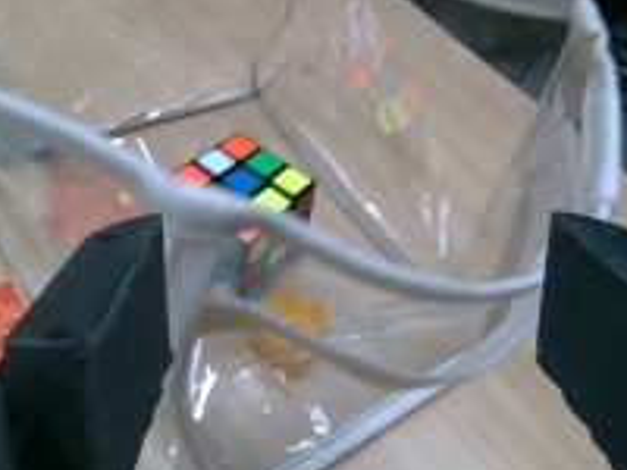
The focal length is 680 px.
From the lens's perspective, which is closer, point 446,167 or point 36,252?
point 36,252

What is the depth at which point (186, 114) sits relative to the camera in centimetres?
44.6

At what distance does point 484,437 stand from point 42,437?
0.978 feet

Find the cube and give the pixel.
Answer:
(246, 192)

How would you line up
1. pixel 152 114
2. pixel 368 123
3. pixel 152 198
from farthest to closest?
pixel 368 123 > pixel 152 114 > pixel 152 198

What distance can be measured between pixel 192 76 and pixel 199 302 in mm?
371

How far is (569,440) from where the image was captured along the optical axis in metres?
0.34

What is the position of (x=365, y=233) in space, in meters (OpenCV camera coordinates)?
(0.030, -0.001, 0.407)

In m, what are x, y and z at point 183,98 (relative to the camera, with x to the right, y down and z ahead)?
(-0.088, -0.093, 0.459)

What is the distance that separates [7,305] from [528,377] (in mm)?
261

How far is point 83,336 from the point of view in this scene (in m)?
0.07

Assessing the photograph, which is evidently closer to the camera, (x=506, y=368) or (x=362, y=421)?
(x=362, y=421)

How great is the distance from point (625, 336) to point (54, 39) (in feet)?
1.56

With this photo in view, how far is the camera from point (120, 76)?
46.2 cm

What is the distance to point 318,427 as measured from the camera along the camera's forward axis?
0.32 m

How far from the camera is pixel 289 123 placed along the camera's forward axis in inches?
18.22

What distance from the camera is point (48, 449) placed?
0.07m

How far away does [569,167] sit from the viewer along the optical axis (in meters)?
0.20
